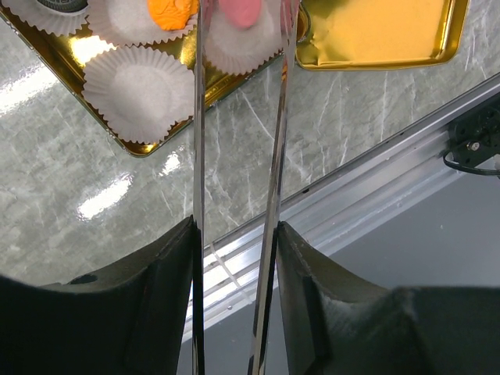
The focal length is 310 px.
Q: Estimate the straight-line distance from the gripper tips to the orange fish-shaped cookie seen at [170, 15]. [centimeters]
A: Roughly 17.5 cm
